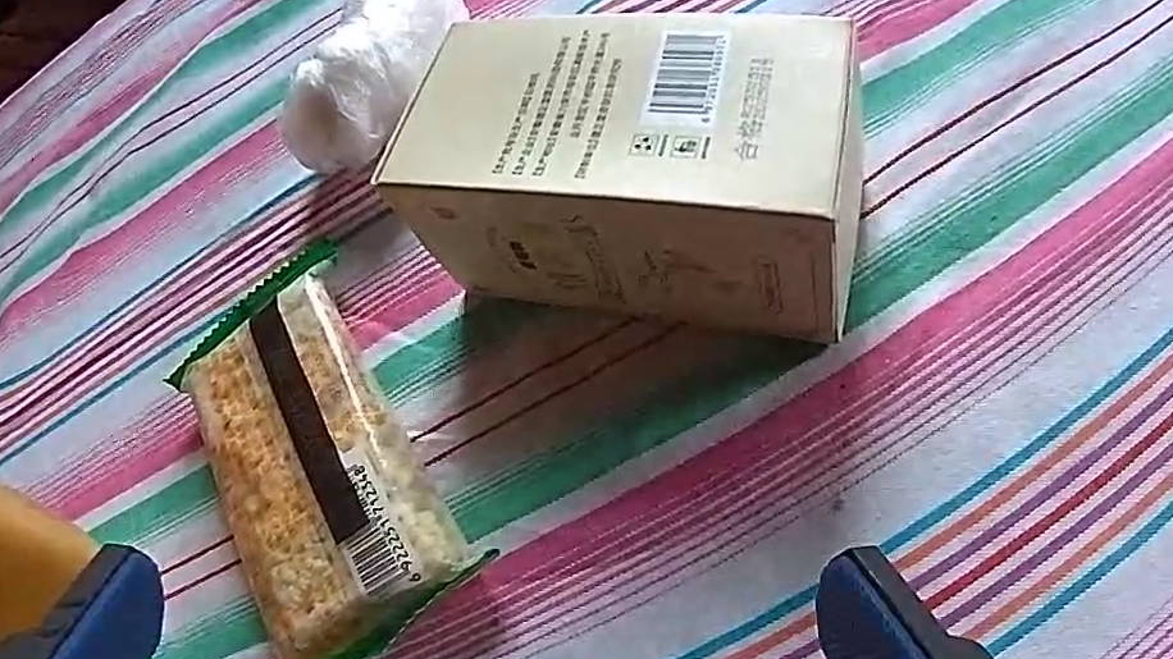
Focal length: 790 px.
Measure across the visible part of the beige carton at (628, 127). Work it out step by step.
Actual span ≈ 6.7 cm
Edge pixels: (600, 311), (646, 15)
Apparent span = sqrt((646 - 600)^2 + (311 - 15)^2) = 300 px
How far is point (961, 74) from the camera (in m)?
0.17
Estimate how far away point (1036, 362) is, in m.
0.14
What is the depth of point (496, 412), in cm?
18.6
